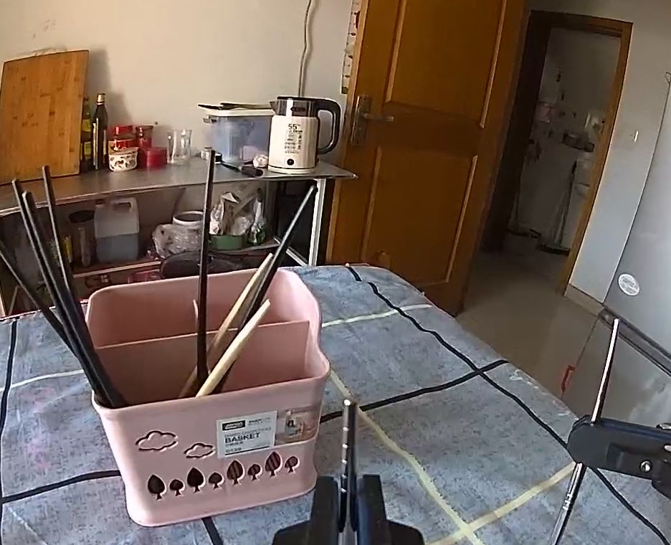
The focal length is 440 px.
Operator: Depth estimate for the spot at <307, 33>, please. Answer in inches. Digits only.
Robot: 62.2
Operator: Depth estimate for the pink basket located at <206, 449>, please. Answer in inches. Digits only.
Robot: 9.9
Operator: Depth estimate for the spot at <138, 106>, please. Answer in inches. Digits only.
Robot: 54.3
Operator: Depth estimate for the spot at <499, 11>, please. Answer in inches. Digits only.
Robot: 59.9
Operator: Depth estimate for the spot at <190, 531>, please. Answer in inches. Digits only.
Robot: 9.9
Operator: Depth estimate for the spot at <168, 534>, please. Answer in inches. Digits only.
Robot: 9.6
